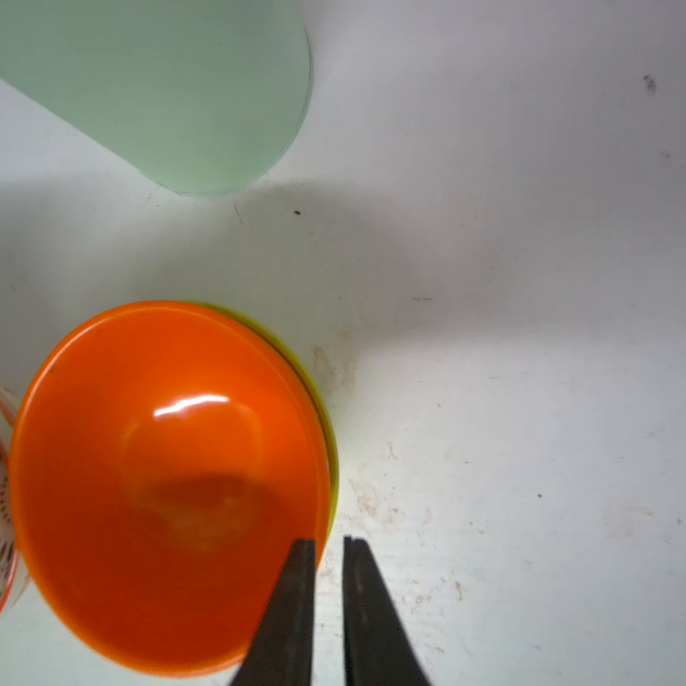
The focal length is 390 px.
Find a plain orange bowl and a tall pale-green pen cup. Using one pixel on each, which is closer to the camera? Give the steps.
Plain orange bowl: pixel (162, 475), depth ≈ 14.9 cm
Tall pale-green pen cup: pixel (149, 90), depth ≈ 11.3 cm
Comparison: 11.3 < 14.9
Closer: tall pale-green pen cup
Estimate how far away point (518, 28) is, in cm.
16.8
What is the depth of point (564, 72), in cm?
16.6
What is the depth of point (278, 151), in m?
0.178
